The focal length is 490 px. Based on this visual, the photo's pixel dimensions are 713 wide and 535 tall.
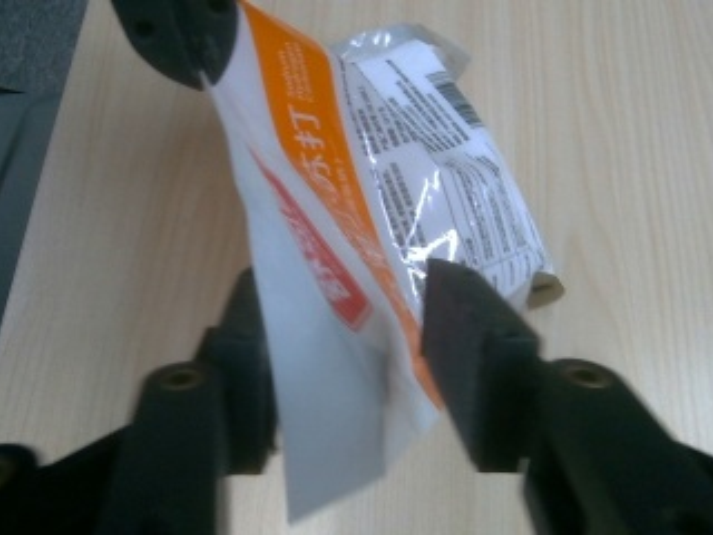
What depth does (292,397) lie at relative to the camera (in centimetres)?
7.9

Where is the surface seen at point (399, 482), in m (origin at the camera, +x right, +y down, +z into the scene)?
(0.017, 0.086, 0.196)

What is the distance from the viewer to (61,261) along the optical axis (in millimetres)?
175

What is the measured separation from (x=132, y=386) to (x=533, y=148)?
0.706 feet

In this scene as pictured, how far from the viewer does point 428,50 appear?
240 millimetres

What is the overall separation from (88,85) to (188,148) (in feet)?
0.161

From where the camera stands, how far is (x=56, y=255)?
0.575ft

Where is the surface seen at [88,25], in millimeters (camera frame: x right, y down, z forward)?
(-116, -105, 198)

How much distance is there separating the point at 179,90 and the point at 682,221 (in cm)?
26.1

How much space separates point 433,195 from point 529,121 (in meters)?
0.084

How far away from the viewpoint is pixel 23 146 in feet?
0.756

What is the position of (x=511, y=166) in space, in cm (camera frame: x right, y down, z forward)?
(7.5, -5.0, 24.4)

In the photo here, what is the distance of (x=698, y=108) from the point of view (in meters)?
0.291

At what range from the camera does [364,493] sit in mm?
191

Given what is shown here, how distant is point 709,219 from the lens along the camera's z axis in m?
0.275

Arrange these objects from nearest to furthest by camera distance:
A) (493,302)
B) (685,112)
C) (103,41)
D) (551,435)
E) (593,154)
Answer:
(551,435) < (493,302) < (103,41) < (593,154) < (685,112)

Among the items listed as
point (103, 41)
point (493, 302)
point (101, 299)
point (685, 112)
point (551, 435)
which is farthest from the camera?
point (685, 112)

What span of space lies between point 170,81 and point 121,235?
0.236 feet

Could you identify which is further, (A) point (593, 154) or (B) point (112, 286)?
(A) point (593, 154)

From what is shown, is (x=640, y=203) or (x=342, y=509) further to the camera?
(x=640, y=203)

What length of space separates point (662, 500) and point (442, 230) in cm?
16.1

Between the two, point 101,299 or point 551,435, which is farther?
point 101,299

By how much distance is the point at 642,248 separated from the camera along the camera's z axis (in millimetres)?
258
